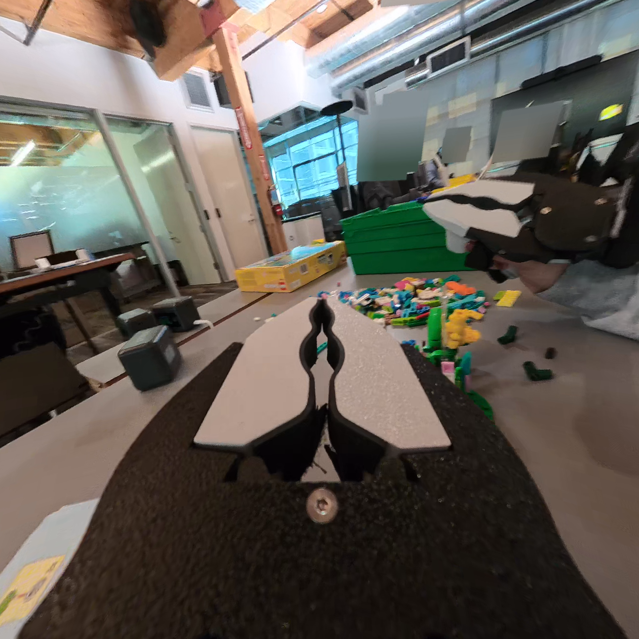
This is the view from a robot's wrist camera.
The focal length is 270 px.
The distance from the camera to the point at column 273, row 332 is 10 cm.
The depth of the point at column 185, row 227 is 461 cm.
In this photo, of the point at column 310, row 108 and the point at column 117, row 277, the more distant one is the point at column 310, row 108.
